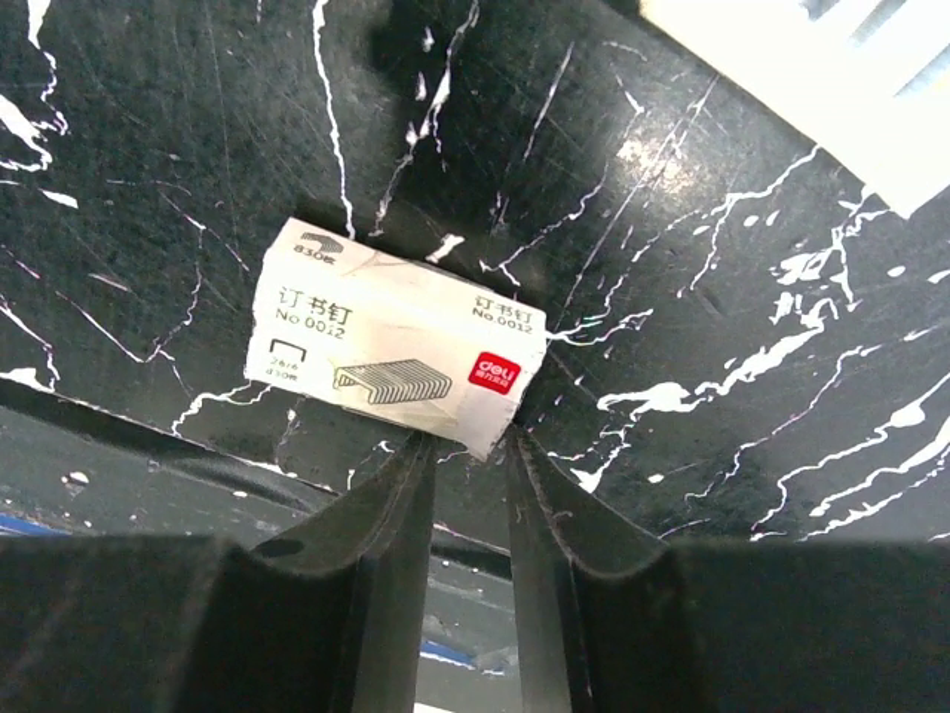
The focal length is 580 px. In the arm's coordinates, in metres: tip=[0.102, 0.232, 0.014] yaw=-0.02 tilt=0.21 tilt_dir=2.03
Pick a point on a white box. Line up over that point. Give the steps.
White box: at (364, 330)
Going straight down, the gripper lands at: (471, 432)
Gap right in the picture ≈ -0.018 m
Gap up in the picture ≈ 0.046 m
Picture right, in the arm's axes = (cos(yaw), sin(yaw)) = (cos(-0.02), sin(-0.02)) = (1.000, -0.020)
Picture up, in the arm's axes = (-sin(yaw), cos(yaw)) = (0.020, 1.000)
Move = gap right × picture right + gap up × picture up = -0.018 × (1.000, -0.020) + 0.046 × (0.020, 1.000) = (-0.017, 0.046) m
New position = tip + move = (0.102, 0.232) + (-0.017, 0.046) = (0.085, 0.278) m
Distance to move = √((-0.017)² + 0.046²) = 0.049 m
Lined up before moving (within 0.02 m)? 0.049 ≥ 0.02, so no
